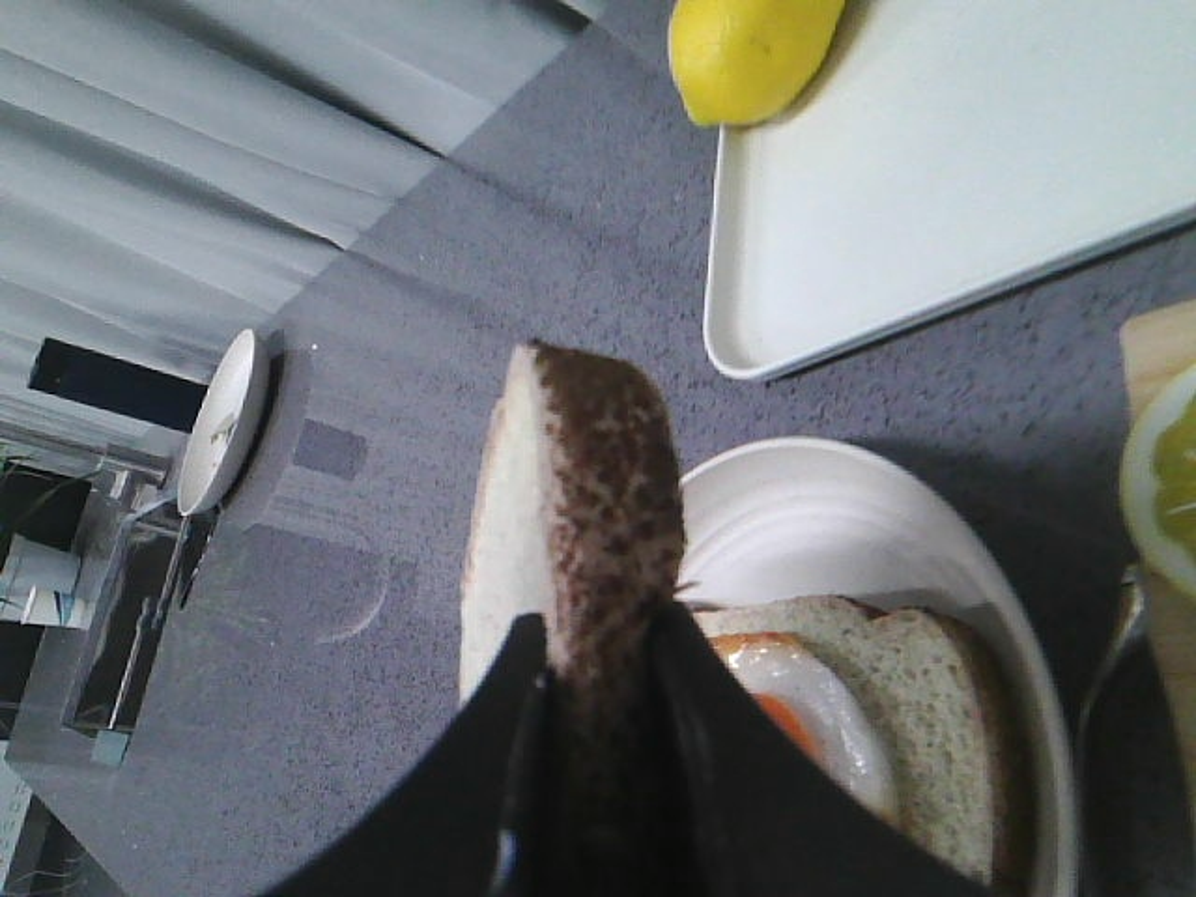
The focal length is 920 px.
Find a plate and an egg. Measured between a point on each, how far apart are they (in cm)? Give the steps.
Plate: at (230, 412), depth ~ 101.8 cm
Egg: at (791, 683), depth ~ 24.0 cm
Offset across the image ~ 45.7 cm
Depth offset = 101.8 - 24.0 = 77.8 cm
Distance = sqrt(offset across the image**2 + depth offset**2) = sqrt(45.7**2 + 77.8**2) = 90.2 cm
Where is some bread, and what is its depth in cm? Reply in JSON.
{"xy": [916, 668], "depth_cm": 22.1}
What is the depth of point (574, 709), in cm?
9.0
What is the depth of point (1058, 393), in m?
0.242
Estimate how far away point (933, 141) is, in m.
0.307
